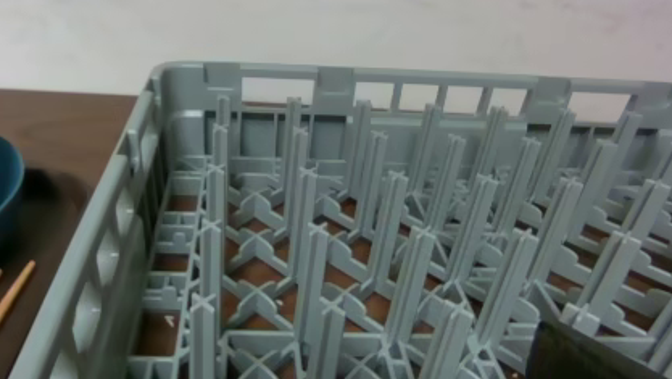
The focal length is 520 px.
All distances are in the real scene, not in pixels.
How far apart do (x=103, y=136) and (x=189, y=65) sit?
15.2 cm

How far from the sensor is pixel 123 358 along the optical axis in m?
0.259

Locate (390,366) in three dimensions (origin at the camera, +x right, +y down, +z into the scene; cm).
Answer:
(2.8, 9.4, 28.7)

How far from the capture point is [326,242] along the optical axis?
0.882 ft

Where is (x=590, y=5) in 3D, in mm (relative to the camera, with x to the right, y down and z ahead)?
(263, -192, 580)

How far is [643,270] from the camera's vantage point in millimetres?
406

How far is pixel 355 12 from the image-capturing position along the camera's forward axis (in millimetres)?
557

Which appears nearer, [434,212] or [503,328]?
[503,328]

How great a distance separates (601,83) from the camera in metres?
0.467

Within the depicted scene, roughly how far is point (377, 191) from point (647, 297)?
0.187 meters

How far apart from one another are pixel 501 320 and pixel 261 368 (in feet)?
0.457

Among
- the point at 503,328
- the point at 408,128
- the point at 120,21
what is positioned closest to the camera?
the point at 503,328

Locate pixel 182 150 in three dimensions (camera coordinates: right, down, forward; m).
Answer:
(-0.129, -0.032, 0.427)

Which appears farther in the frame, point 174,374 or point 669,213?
point 669,213

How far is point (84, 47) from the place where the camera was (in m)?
0.546

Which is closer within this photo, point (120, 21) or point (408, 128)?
point (408, 128)

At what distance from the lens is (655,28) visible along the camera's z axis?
0.600 m

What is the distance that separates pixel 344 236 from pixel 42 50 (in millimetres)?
410

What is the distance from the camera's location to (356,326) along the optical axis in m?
0.324

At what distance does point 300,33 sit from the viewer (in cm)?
56.3

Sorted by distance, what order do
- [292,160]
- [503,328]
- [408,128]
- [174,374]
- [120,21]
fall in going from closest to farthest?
1. [174,374]
2. [503,328]
3. [292,160]
4. [408,128]
5. [120,21]

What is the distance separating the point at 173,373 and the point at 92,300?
2.46 inches

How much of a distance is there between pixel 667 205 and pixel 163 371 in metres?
0.441
